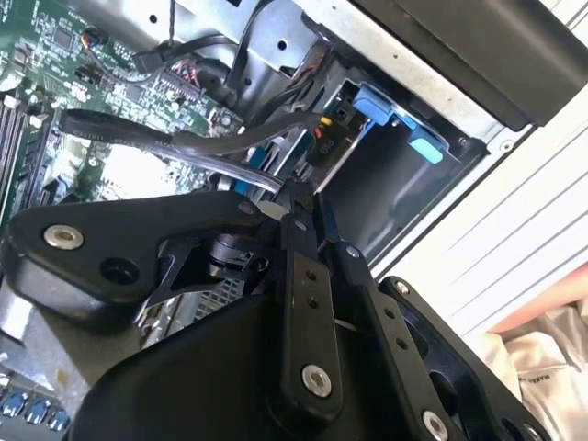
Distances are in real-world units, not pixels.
Straight-line distance, the spot at pixel (576, 294) to the spot at pixel (41, 85): 70.1 cm.
Straight-line distance, the spot at pixel (269, 132) to the spot at pixel (186, 237): 7.9 cm.
Straight-line distance, the spot at pixel (137, 92) to the spot at pixel (320, 321): 27.5 cm.
The spot at pixel (561, 214) appears at a camera distance of 35.9 cm.
The distance from the camera to the spot at pixel (320, 321) comes out to 7.8 cm.
Of the spot at pixel (576, 294) and the spot at pixel (137, 92), the one with the larger depth is the spot at pixel (576, 294).
In this image, the depth of the spot at pixel (186, 237) is roughly 9.1 cm.
